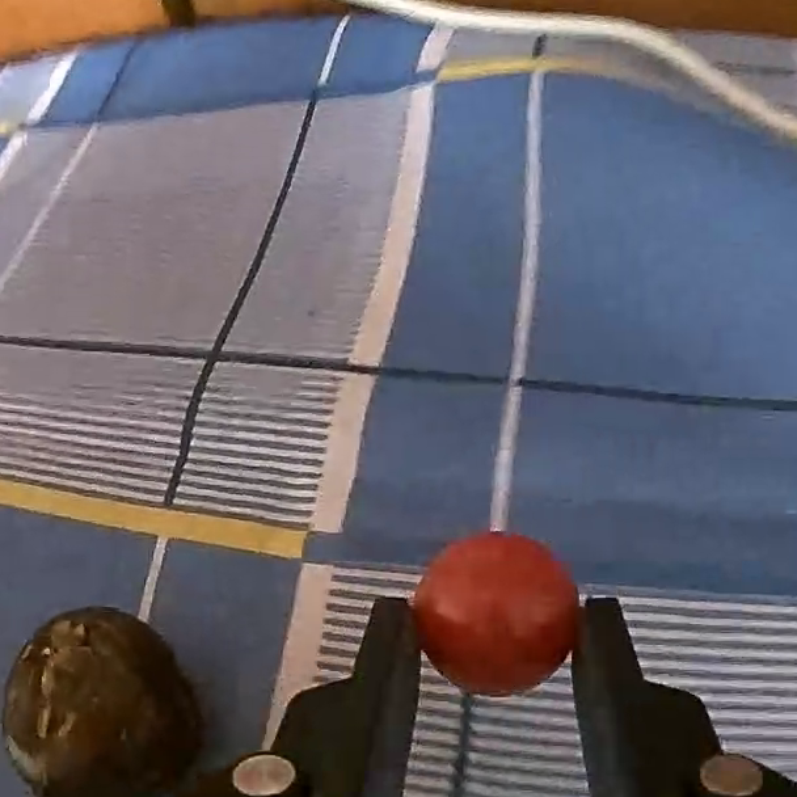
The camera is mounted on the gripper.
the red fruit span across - 23 mm.
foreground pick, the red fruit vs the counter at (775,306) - The red fruit.
